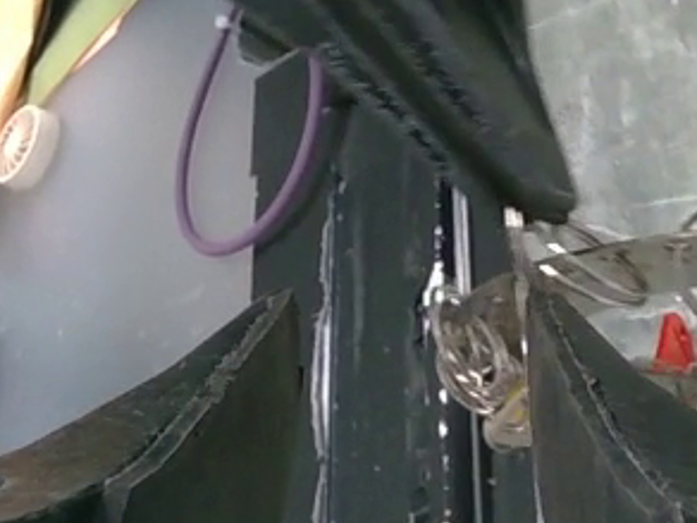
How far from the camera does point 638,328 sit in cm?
32.8

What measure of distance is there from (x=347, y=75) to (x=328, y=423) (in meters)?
0.291

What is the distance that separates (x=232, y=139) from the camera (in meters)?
0.539

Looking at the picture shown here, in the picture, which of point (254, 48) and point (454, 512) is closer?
point (454, 512)

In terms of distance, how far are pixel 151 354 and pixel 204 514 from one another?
1.446 feet

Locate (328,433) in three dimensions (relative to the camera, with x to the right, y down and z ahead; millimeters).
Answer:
(-8, 73, 412)

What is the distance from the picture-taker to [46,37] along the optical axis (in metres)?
0.763

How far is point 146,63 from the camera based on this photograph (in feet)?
2.106

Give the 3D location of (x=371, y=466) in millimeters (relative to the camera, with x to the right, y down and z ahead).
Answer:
(10, 84, 393)

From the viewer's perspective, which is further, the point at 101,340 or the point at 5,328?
the point at 5,328

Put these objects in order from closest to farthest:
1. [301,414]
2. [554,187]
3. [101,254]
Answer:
[554,187] → [301,414] → [101,254]

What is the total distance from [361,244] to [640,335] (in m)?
0.152

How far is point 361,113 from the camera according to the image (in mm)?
466

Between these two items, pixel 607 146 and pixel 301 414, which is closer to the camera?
pixel 607 146

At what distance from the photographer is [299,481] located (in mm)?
415

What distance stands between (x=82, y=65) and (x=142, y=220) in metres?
0.197

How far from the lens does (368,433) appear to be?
399 millimetres

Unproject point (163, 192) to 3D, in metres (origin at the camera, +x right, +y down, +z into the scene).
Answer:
(-0.109, -0.042, 0.573)

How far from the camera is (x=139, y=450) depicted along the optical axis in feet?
0.289

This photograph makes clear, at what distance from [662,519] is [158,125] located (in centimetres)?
56.9

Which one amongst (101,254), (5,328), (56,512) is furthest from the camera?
(5,328)

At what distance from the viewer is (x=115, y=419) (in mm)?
97

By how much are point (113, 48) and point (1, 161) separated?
0.119 meters
